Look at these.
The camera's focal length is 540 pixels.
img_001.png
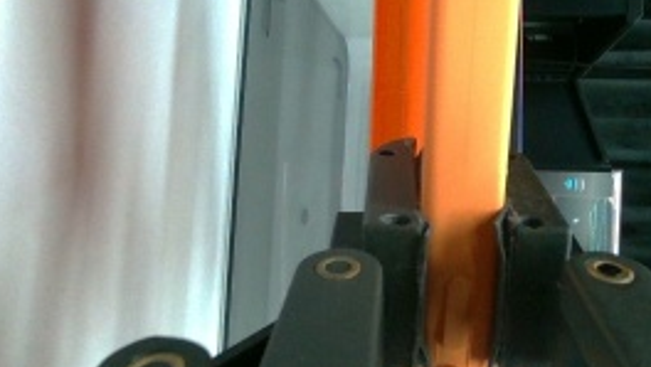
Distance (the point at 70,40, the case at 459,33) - 3.4 inches.
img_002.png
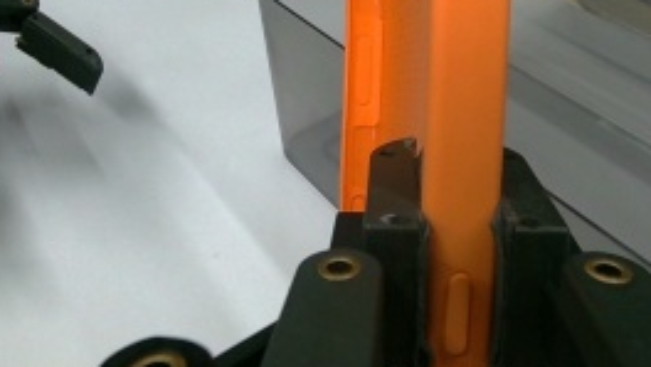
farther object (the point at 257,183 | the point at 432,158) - The point at 257,183.
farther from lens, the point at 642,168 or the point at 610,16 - The point at 610,16.
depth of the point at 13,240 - 10.5 inches.
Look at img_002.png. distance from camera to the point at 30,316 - 9.4 inches.
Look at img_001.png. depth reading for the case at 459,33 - 2.7 inches.
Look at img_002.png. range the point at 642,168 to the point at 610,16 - 5.0 inches.
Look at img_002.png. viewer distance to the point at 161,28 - 15.6 inches.
